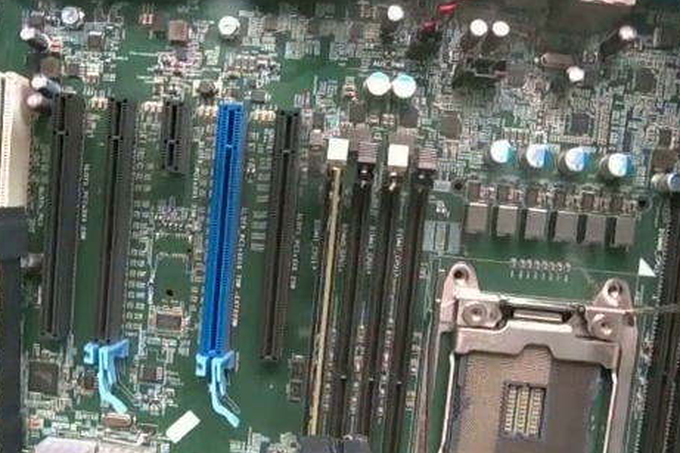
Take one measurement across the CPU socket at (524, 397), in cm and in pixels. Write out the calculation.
Actual span ≈ 6.7 cm
Edges: (447, 389), (629, 409)
Apparent span = sqrt((629 - 447)^2 + (409 - 389)^2) = 183 px
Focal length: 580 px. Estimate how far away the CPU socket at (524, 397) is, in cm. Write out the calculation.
Distance from the camera = focal length * actual span / apparent span = 580 * 6.7 / 183 = 21.2 cm
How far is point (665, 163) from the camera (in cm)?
20.6
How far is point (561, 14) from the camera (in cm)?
19.4
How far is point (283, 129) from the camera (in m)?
0.205
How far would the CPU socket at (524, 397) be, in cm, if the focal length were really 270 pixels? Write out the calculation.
Distance from the camera = focal length * actual span / apparent span = 270 * 6.7 / 183 = 9.9 cm
